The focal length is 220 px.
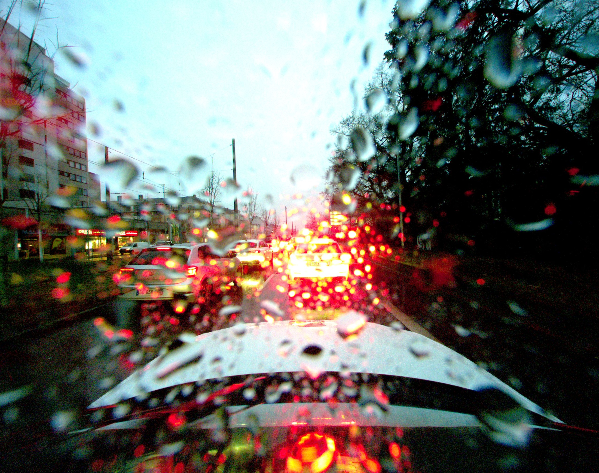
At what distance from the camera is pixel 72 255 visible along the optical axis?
101 feet

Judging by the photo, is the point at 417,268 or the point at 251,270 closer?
the point at 417,268

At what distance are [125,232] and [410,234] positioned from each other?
181ft

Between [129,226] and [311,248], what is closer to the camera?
[311,248]

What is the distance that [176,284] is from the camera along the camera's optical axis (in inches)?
176

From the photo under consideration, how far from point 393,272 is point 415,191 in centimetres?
447

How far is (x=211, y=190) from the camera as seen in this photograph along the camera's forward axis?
13882 mm

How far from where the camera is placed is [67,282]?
8.01 metres

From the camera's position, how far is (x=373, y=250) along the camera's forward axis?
49.8ft

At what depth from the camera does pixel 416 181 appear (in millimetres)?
12539

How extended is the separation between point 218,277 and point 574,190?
988 cm

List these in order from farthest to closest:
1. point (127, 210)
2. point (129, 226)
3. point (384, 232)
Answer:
point (129, 226) > point (127, 210) > point (384, 232)

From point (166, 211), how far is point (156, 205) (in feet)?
5.49

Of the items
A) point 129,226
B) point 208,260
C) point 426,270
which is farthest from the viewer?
point 129,226

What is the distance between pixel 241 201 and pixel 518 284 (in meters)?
23.4

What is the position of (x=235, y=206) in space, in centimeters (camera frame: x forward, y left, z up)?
(1922, 581, 241)

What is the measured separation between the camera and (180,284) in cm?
448

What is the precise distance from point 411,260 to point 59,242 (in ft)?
156

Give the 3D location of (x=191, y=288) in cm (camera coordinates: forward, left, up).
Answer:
(458, 230, -108)

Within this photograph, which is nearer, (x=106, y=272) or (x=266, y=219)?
(x=106, y=272)

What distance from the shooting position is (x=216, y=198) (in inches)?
565

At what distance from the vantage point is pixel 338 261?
6.27 m

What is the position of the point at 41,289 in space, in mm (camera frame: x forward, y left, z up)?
(6816, 7985, -1622)
